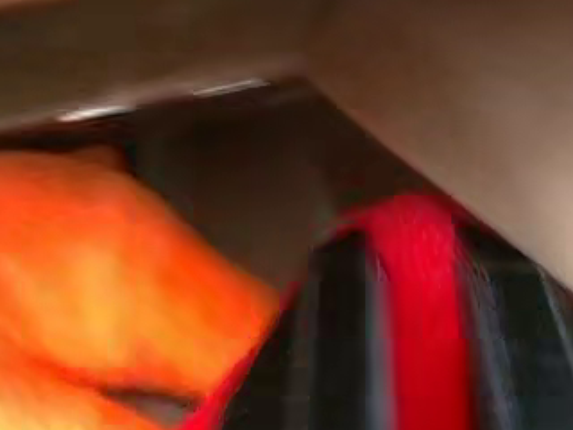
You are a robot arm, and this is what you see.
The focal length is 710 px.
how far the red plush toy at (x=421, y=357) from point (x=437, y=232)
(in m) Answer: 0.018 meters
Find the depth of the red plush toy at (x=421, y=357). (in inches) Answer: 2.8 inches
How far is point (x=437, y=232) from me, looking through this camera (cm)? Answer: 8.4 centimeters
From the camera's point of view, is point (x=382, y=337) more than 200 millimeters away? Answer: no
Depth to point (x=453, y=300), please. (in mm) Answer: 75 millimeters
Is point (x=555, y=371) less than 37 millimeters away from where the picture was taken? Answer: no
